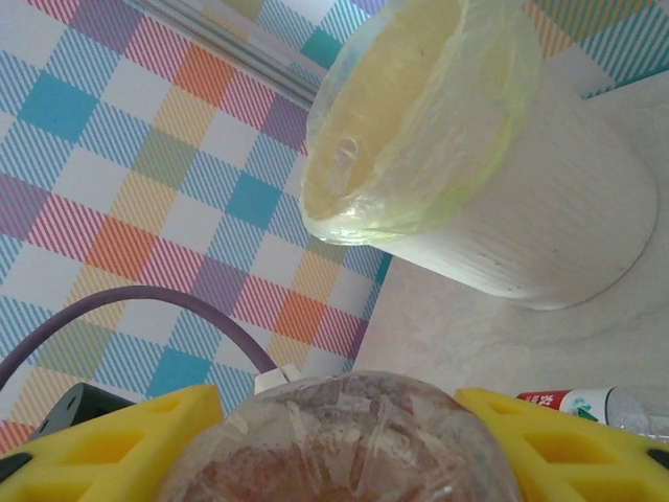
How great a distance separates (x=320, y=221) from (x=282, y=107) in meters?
0.502

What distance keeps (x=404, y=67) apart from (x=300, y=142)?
1.204ft

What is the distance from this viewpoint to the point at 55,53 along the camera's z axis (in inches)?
25.84

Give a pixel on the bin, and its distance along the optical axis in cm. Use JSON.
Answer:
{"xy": [522, 220], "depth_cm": 35.3}

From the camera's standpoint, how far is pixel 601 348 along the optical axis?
413mm

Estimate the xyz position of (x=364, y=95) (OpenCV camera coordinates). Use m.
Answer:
(0.044, -0.199, 0.522)

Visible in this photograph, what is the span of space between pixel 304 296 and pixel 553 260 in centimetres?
51.5

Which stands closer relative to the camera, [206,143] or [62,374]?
[62,374]

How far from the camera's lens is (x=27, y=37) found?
642 millimetres

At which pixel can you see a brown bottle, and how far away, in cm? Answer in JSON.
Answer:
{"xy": [340, 455], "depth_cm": 6.4}

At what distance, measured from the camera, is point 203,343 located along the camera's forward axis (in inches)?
29.26

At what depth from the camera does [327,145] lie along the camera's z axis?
52.8 centimetres

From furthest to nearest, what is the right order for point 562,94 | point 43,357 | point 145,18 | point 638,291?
point 145,18 → point 43,357 → point 638,291 → point 562,94

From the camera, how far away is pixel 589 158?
36.4 centimetres

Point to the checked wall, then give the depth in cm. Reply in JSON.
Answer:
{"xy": [125, 137], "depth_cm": 69.7}

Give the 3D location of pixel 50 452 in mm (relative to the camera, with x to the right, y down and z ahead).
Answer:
(-44, 31, 64)

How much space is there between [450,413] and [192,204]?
0.730 meters

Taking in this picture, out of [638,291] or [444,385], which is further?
[444,385]

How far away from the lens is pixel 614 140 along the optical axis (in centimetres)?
39.8

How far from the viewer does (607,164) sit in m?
0.379
